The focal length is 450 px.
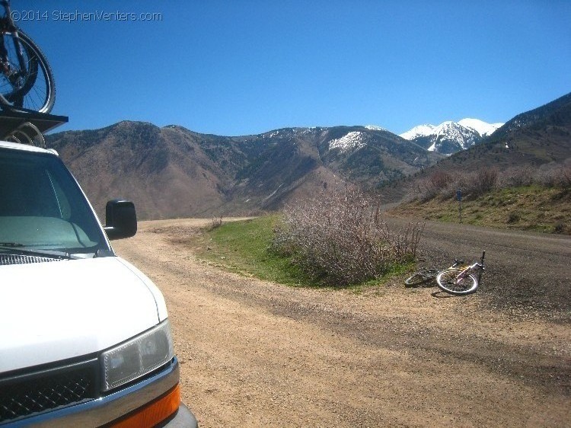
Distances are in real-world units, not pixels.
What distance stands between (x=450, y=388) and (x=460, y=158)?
2497 inches

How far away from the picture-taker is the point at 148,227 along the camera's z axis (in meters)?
24.8

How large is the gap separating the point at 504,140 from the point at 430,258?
64401mm

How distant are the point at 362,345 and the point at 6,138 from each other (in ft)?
14.6

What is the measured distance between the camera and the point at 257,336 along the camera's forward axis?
5.77 meters

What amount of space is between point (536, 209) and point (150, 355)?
68.5ft

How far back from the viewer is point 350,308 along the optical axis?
7.43 m

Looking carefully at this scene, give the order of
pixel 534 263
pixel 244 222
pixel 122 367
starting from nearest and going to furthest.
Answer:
pixel 122 367, pixel 534 263, pixel 244 222

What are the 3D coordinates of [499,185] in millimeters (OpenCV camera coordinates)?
(11945, -1591, 24891)

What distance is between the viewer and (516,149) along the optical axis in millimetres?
61312

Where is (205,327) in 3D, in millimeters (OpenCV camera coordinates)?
(-1121, 1578, 6234)

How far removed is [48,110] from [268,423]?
184 inches

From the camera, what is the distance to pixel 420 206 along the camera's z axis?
28.7 m

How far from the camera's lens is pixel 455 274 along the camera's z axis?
8695 millimetres

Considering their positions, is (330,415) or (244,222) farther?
(244,222)

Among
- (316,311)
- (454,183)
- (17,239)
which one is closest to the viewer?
(17,239)

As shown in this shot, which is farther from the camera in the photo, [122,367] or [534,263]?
[534,263]

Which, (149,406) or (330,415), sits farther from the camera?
(330,415)

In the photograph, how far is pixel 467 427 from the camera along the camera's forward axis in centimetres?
350

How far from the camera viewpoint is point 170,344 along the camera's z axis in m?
2.25

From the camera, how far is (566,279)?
25.6 feet

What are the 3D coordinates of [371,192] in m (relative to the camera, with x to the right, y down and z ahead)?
(2.39, -0.61, 12.48)

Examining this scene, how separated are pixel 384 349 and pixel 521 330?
1980 mm
